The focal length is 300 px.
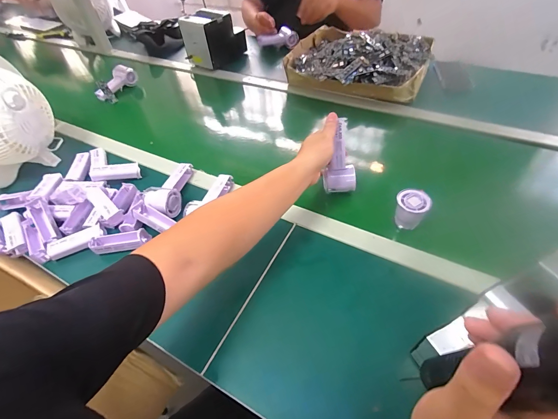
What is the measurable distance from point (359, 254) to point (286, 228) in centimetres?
14.6

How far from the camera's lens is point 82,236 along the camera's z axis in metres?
0.584

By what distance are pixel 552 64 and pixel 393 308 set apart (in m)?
1.981

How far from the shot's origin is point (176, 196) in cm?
61.5

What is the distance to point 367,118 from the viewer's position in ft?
2.855

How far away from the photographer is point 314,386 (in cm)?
42.7

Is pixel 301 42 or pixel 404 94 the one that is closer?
pixel 404 94

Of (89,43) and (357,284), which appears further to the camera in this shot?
(89,43)

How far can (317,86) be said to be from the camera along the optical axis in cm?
85.9

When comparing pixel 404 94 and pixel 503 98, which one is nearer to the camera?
pixel 404 94

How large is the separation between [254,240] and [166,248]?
13.1cm

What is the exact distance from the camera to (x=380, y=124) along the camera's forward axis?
2.848ft

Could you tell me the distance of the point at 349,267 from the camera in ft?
1.670

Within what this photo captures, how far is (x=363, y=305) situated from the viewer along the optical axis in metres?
0.472

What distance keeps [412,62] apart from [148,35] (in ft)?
3.231

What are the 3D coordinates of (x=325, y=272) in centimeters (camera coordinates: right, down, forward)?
(8.1, 10.9, 51.4)

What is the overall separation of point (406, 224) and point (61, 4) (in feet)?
5.371

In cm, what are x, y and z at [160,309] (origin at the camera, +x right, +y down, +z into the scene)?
(-13.1, 11.1, 33.0)

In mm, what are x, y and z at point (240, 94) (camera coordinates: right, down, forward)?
(-147, -444, 1152)

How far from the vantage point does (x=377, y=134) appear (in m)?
2.168

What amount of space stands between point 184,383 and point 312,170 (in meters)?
0.465

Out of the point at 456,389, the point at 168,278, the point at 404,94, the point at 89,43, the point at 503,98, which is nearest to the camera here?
the point at 456,389

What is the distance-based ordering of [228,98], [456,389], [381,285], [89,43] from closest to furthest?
[456,389] → [381,285] → [228,98] → [89,43]
